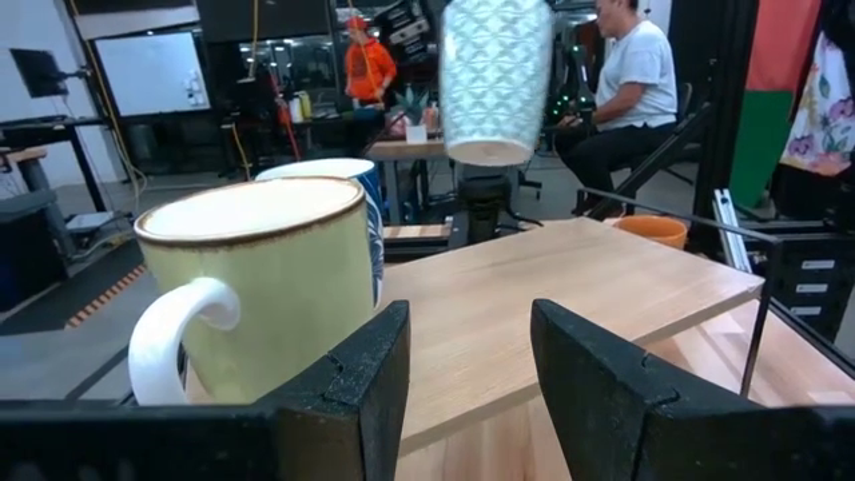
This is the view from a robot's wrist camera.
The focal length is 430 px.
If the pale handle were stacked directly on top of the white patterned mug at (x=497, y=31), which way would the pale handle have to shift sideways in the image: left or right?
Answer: right
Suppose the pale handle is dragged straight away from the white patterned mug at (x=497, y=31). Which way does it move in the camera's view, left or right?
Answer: left
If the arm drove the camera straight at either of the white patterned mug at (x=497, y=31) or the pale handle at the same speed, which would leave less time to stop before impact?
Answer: the pale handle
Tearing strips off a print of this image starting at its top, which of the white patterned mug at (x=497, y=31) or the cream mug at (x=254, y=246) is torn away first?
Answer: the white patterned mug
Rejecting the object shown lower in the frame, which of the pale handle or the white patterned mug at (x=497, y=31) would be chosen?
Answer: the white patterned mug
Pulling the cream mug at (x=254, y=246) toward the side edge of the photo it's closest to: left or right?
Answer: left
